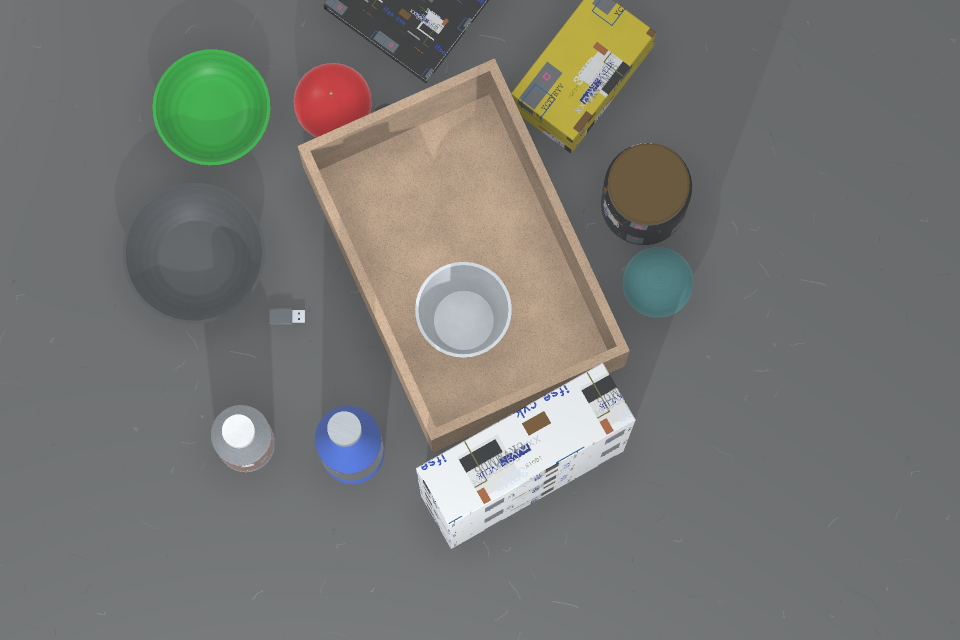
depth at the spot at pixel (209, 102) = 12.2ft
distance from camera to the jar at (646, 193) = 11.8ft
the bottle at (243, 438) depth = 11.7ft
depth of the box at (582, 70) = 12.0ft
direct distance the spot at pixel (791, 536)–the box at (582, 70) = 1.6ft
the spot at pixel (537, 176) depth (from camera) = 11.8ft
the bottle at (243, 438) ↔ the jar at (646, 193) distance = 1.4ft
